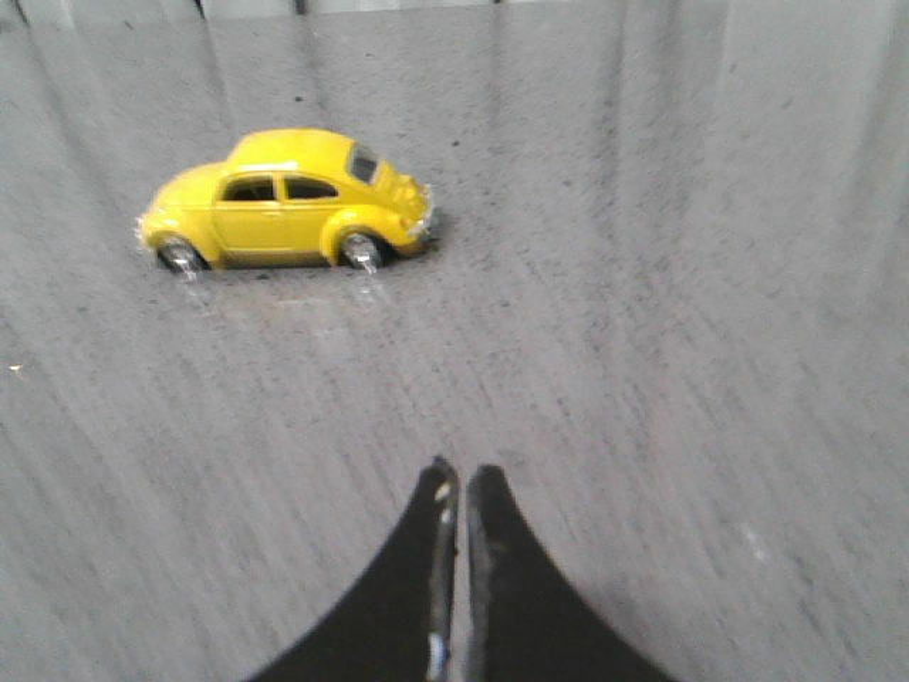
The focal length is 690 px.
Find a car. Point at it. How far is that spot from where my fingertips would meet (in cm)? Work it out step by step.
Where the fingertips would meet: at (464, 515), depth ~ 11.7 cm
Car: at (298, 195), depth ~ 25.4 cm
Forward = object depth - fingertip depth = 25.4 - 11.7 = 13.7 cm
Right of the fingertips ~ -5.9 cm
Down from the fingertips ~ -7.9 cm
Straight-line distance = sqrt(forward**2 + right**2 + down**2) = sqrt(13.7**2 + (-5.9)**2 + (-7.9)**2) = 16.9 cm
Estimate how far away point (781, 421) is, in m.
0.189
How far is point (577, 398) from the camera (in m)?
0.204
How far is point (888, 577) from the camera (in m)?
0.150
